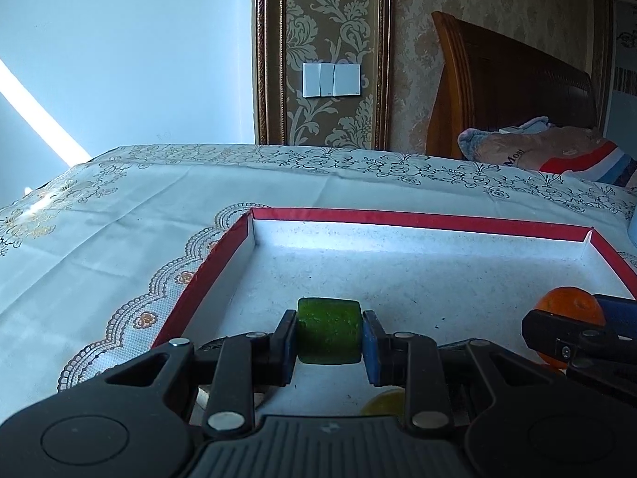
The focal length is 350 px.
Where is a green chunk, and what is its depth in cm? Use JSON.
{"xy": [328, 325], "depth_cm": 13.7}
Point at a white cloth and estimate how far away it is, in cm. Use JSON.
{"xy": [73, 279], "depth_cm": 24.1}
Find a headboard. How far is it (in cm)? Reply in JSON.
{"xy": [499, 81], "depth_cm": 112.8}
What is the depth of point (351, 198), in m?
0.39
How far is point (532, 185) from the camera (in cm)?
45.9
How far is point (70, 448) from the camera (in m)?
0.04
